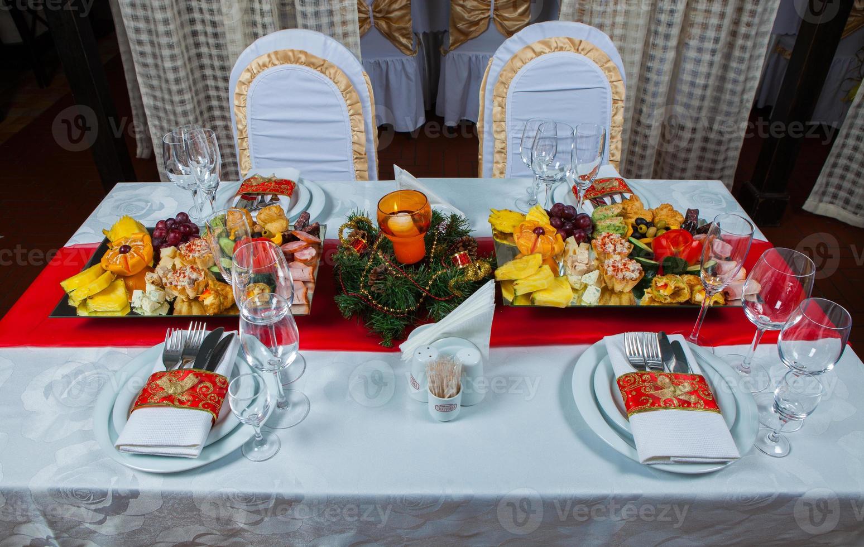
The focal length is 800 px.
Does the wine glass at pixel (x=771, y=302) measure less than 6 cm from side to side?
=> no
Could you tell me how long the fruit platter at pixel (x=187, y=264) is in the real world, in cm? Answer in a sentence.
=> I make the fruit platter at pixel (x=187, y=264) about 45 cm.
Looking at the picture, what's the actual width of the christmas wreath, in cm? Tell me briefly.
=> roughly 26 cm
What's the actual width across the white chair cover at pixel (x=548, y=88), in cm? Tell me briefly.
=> Around 39 cm, I'd say.
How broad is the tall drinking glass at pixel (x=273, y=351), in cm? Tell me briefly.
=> Somewhere near 8 cm.
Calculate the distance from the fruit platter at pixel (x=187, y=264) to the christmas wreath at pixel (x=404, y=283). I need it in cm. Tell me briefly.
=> Straight line: 38 cm.
